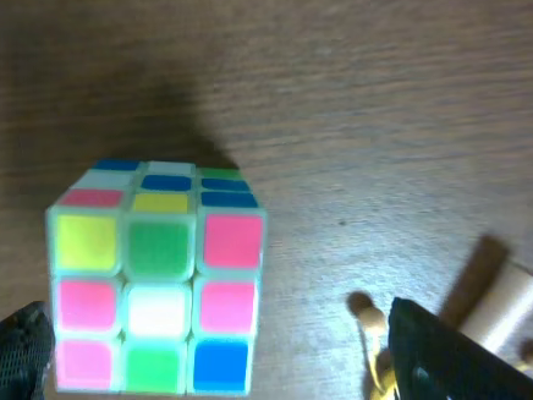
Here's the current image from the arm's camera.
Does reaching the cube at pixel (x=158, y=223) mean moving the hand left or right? Left
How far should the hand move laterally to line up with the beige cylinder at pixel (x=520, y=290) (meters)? Right by 0.128 m
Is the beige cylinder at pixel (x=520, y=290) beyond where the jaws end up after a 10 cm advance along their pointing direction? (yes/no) No
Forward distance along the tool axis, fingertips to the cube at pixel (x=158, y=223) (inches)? Approx. 0.6 in
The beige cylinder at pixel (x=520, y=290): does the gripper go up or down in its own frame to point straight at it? Down
